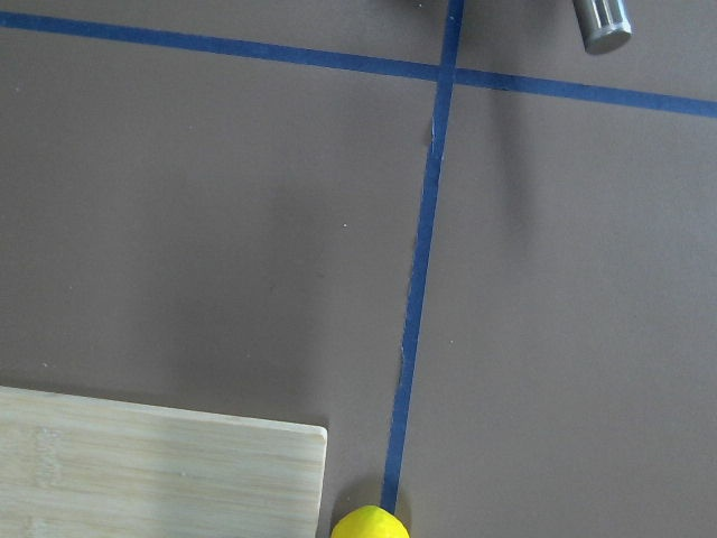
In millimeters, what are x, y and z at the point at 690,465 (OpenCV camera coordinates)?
(215, 129, 335)

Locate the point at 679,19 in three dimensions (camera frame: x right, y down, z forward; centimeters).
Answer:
(20.7, -16.0, 33.3)

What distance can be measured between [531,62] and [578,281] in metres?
0.145

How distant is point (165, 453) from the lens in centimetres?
32.5

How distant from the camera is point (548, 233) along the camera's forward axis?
335 mm

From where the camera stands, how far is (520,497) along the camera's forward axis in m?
0.336

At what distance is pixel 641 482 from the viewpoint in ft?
1.101

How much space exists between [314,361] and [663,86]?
0.287 m

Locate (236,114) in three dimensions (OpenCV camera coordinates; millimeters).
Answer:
(-80, -99, 336)

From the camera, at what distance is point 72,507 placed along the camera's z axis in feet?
1.065

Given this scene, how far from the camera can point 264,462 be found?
12.86 inches

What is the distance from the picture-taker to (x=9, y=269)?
339mm

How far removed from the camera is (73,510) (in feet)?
1.065

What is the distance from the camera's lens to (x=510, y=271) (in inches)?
13.19

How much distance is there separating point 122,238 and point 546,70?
29.5 centimetres

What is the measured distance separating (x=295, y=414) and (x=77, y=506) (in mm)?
147

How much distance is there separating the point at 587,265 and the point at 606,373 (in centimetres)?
7.2

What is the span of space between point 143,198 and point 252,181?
72 mm
